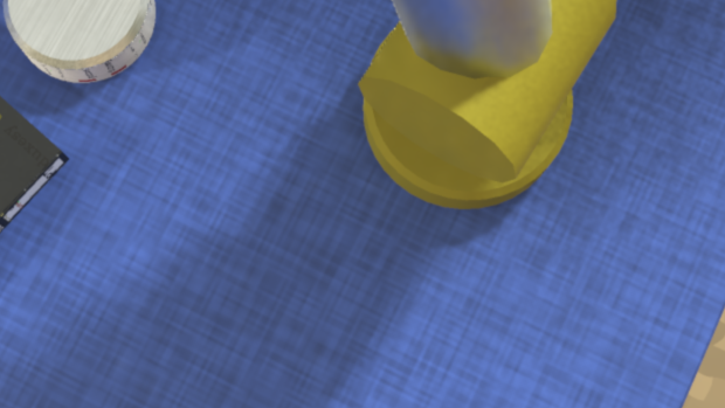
Between the surface at (404, 37) and the surface at (526, 173), the lens is nearest to the surface at (404, 37).
The distance from the camera to the surface at (388, 9) is 27.7 inches.
Seen from the camera, the can at (80, 6) lies at a depth of 26.1 inches.
